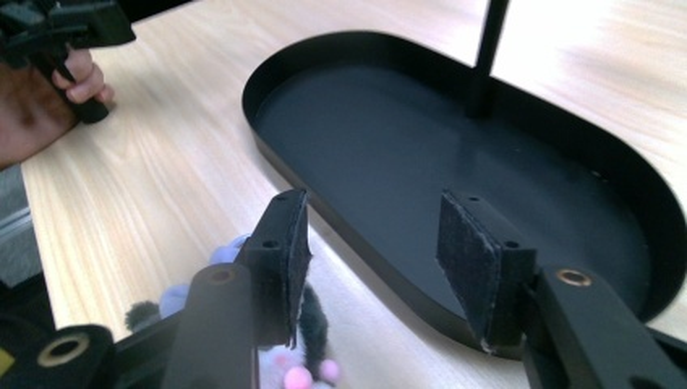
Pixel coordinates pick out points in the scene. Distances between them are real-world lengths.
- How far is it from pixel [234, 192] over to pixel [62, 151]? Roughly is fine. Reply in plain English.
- It comes to 16 centimeters.
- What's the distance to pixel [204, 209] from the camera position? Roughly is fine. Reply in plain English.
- Depth: 23 centimeters.
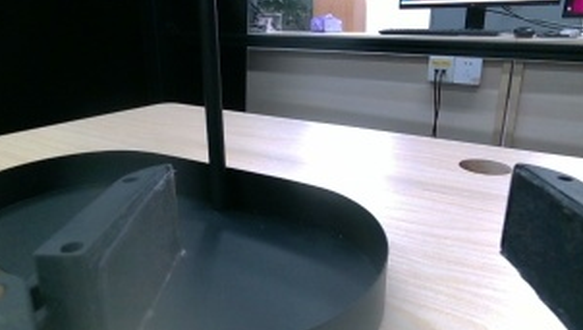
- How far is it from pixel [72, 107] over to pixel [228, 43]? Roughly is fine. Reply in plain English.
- It comes to 71 centimeters.
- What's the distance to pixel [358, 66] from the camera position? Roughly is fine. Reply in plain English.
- Depth: 155 centimeters.
